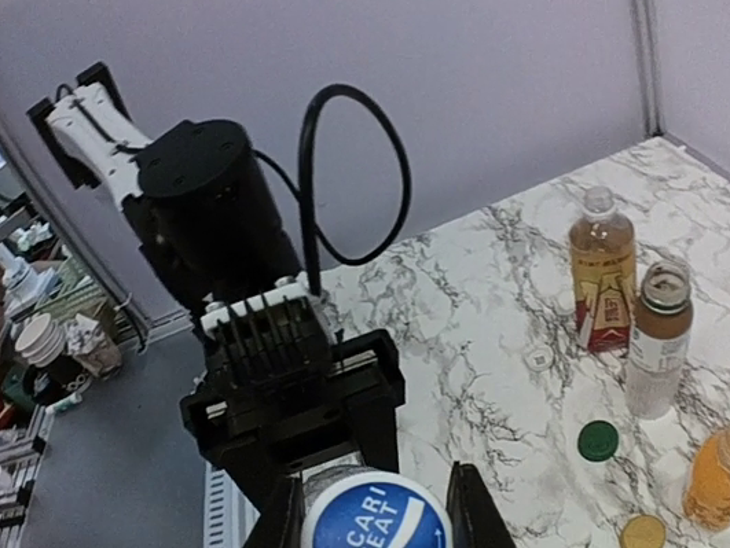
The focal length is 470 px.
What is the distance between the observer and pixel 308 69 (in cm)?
61.9

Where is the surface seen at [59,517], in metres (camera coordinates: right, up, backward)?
(-0.449, -0.365, -0.539)

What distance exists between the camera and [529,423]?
1.447 feet

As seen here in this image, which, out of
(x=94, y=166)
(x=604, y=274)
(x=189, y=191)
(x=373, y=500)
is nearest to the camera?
(x=373, y=500)

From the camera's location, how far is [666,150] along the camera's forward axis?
673 mm

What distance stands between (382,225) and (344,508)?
71.8 cm

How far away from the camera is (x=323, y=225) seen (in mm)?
766

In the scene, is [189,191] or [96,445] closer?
[189,191]

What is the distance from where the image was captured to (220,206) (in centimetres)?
19.8

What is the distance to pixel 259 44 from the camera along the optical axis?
586 mm

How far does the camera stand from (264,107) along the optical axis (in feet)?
2.096

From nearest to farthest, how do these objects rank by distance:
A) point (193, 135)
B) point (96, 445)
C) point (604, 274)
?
point (193, 135) < point (604, 274) < point (96, 445)

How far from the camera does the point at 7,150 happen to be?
57.4 centimetres

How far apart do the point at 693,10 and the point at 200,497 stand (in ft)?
3.121

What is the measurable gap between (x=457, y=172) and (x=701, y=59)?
0.451 metres

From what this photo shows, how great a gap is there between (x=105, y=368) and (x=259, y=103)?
1.690 feet

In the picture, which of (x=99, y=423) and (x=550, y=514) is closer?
(x=550, y=514)

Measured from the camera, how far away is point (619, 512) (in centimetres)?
33.7

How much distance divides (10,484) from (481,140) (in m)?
1.003

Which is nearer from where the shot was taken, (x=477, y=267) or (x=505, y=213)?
(x=477, y=267)

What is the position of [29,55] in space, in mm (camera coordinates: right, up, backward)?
(-485, 312, -514)

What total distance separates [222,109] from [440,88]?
323mm

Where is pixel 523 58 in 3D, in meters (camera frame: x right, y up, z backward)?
(0.248, 0.334, -0.660)
